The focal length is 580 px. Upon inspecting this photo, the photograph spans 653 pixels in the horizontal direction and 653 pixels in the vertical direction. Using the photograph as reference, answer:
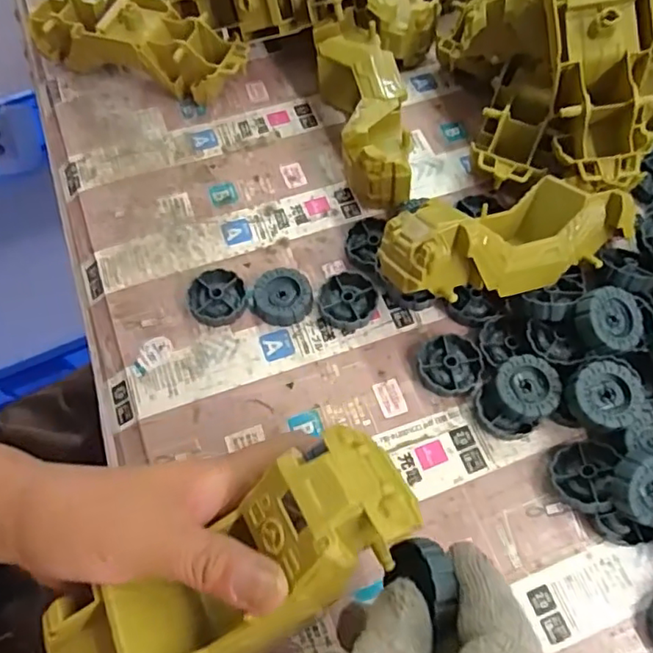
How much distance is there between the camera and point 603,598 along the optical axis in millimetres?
318

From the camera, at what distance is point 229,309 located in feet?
1.256

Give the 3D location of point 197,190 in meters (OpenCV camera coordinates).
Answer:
(-0.096, -0.102, 0.437)

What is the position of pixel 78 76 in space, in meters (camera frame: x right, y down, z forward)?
(-0.210, -0.212, 0.494)

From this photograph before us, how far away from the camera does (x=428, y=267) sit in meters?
0.322

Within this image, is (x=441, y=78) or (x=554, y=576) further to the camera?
(x=441, y=78)

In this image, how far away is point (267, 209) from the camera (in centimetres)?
43.0

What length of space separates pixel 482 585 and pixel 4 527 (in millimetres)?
201

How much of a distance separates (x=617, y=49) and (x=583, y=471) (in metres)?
0.258

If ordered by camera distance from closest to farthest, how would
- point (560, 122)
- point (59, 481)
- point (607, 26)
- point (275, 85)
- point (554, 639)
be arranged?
point (59, 481) → point (554, 639) → point (607, 26) → point (560, 122) → point (275, 85)

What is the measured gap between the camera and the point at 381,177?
393 millimetres

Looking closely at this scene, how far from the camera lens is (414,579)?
0.785 ft

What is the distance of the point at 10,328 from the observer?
4.245 feet

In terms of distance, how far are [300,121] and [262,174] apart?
64 millimetres

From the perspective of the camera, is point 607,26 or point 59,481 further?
point 607,26

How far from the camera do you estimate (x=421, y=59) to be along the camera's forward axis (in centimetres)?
49.6

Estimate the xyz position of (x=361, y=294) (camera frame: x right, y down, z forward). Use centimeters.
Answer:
(2.3, -2.1, 38.4)

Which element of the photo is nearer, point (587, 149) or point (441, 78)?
point (587, 149)

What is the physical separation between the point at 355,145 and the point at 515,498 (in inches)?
9.74

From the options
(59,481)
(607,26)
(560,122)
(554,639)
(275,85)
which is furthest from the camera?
(275,85)

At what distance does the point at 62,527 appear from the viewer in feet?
0.792

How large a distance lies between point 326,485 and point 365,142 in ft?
0.819

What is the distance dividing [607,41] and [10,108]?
127.4 cm
